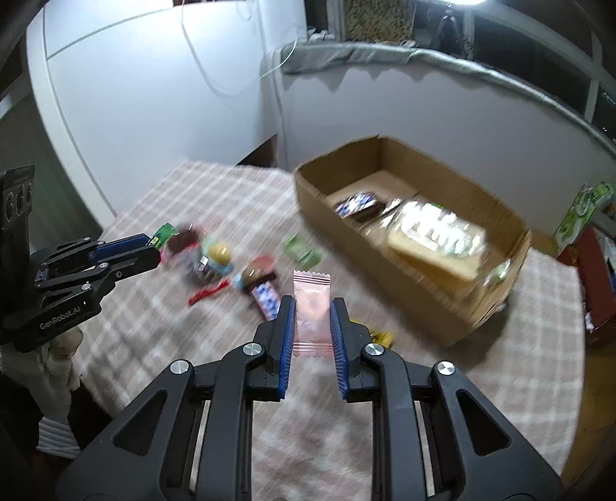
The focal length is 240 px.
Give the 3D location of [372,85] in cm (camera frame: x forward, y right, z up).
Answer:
(54.3, 17.7, 44.3)

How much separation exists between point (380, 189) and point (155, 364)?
359 millimetres

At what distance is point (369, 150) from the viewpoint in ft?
1.081

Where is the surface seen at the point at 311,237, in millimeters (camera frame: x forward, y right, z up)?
(286, 3, 7)

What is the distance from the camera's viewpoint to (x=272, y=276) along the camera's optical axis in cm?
24.1

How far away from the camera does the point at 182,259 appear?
0.272 metres

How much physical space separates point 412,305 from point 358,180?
0.215 m

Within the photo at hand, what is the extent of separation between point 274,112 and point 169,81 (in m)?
0.429

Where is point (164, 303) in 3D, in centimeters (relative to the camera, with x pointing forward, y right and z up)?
(23.6, -17.1, -7.0)

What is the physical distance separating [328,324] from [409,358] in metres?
0.118

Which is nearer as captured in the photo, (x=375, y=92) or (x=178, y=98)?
(x=178, y=98)

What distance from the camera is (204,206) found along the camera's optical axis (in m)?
0.349

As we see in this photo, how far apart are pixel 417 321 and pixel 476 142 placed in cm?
59.6

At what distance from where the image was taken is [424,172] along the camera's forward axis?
295mm

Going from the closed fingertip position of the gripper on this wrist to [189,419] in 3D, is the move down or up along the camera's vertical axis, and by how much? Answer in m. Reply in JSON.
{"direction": "down", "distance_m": 0.016}

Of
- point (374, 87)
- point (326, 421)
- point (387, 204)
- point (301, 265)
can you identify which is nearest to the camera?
point (326, 421)

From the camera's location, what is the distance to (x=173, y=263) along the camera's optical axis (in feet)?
0.905

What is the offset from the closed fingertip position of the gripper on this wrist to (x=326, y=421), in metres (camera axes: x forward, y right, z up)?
(0.023, 0.012, -0.108)

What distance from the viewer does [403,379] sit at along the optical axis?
6.1 centimetres

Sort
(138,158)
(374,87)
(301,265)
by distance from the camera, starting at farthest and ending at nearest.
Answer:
(374,87) → (138,158) → (301,265)

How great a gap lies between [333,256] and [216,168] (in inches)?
12.03

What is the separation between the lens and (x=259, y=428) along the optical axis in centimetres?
15.1

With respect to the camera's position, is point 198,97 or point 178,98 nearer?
point 178,98

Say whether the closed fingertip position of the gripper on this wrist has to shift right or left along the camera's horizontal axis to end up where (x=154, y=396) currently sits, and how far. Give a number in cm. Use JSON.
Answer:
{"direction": "left", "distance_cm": 4.8}

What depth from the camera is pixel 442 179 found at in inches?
10.82

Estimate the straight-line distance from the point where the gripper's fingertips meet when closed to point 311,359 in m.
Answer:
0.090
